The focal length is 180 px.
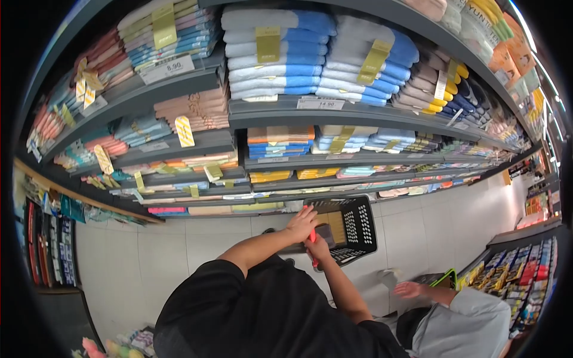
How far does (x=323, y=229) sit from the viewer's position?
141.6 cm

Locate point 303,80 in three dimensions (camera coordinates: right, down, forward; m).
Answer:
(0.019, -0.210, 0.333)

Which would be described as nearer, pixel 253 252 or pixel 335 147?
pixel 253 252

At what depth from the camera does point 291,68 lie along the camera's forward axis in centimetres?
30.6

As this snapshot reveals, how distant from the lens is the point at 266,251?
0.472 meters

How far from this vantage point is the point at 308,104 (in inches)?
13.84

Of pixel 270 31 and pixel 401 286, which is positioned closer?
pixel 270 31

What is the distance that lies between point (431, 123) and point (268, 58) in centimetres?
52.9

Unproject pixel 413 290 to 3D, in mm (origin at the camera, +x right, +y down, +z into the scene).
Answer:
(658, 590, 718)

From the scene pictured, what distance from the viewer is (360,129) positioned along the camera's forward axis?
53.6cm

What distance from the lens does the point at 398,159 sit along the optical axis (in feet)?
2.357

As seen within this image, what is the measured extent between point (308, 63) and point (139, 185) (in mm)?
774

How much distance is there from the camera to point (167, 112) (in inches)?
13.33

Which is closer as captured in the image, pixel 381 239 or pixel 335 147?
pixel 335 147

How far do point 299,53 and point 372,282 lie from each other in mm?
1962

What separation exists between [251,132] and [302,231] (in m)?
0.359

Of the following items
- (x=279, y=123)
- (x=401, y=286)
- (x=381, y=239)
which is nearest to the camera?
(x=279, y=123)

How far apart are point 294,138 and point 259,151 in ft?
0.387

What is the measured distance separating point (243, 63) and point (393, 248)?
209.6cm

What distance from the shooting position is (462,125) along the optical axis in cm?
43.5

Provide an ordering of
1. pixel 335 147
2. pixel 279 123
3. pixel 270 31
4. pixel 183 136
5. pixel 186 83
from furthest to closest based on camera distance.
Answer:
pixel 335 147 → pixel 279 123 → pixel 183 136 → pixel 186 83 → pixel 270 31

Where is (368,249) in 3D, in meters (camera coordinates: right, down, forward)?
(0.503, 0.444, 1.105)

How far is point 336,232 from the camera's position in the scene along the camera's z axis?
156.2 centimetres
